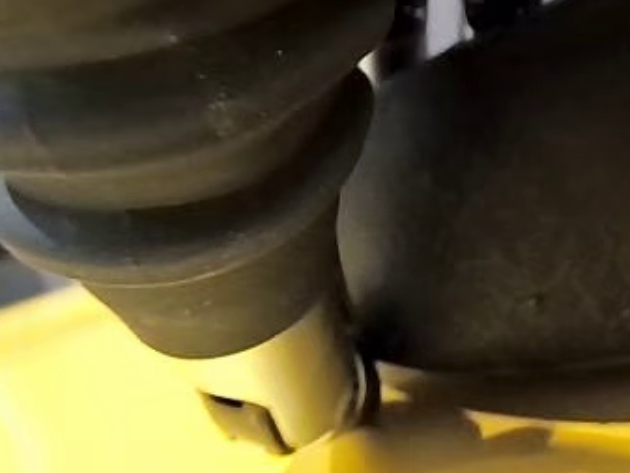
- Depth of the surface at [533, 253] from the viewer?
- The surface at [533, 253] sits about 10.3 centimeters away.
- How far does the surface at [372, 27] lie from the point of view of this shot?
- 7.2 centimeters or so.
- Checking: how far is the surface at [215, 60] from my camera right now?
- 6.1 centimeters, roughly.
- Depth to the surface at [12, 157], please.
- Roughly 6.7 centimeters from the viewpoint.
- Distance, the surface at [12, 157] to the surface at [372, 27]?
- That's roughly 4.4 centimeters.
